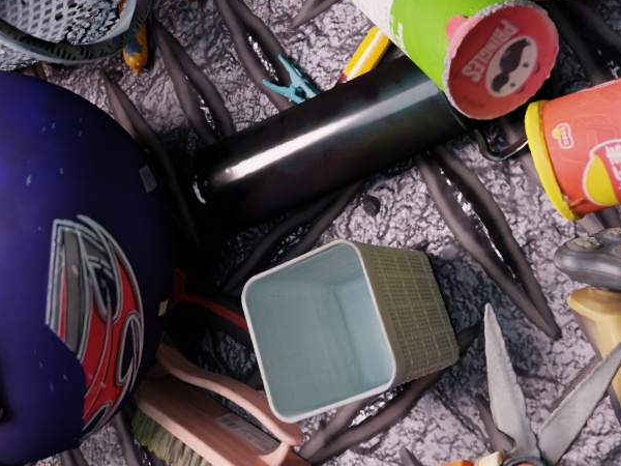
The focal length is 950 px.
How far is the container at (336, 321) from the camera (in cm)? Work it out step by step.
Edge pixels: (254, 354), (440, 291)
True span across the line of sight ≈ 12.5 cm
Apparent span = sqrt((440 - 254)^2 + (354 - 291)^2) = 196 px
Depth = focal length * true span / apparent span = 950 * 12.5 / 196 = 60.6 cm
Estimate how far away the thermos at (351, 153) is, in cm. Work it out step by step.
Edge pixels: (200, 198), (441, 92)
True span across the line of sight ≈ 17.9 cm
Apparent span = sqrt((441 - 200)^2 + (198 - 92)^2) = 263 px
Depth = focal length * true span / apparent span = 950 * 17.9 / 263 = 64.7 cm
